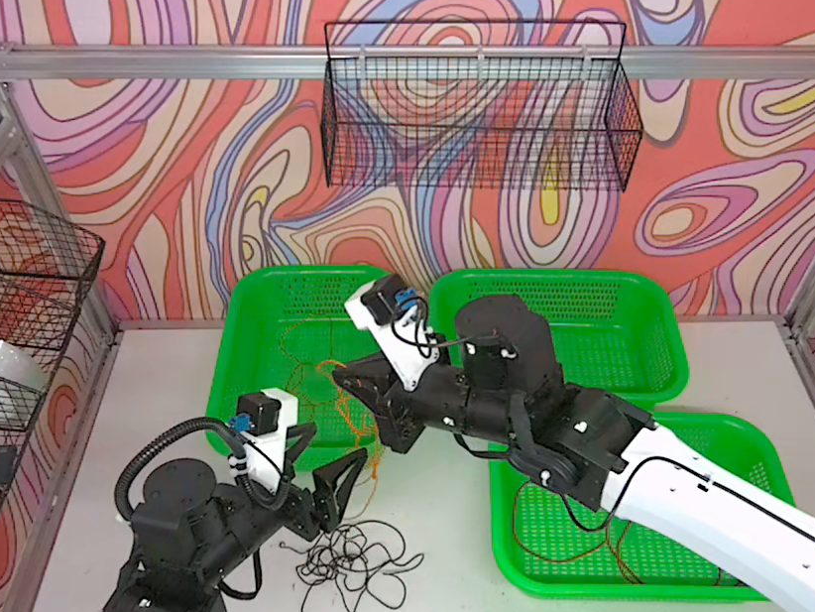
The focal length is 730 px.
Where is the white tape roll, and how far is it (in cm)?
(4, 376), 71.5 cm
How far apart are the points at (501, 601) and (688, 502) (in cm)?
47.3
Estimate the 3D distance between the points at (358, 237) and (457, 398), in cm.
62.5
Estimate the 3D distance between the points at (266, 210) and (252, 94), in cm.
18.4
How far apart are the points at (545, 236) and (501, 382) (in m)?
0.674
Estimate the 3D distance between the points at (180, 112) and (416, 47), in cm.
33.4
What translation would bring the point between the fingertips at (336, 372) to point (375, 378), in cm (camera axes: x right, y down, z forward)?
4.1, 0.7, -6.1
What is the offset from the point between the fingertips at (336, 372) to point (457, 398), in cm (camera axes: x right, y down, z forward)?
11.2, 2.4, -9.5
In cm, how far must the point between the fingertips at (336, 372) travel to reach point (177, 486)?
18.9
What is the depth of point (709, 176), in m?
1.090
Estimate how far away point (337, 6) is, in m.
0.905
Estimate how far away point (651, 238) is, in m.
1.174
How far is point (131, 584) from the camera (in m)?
0.603
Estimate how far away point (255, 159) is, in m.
1.059
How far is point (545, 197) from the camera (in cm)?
112.1
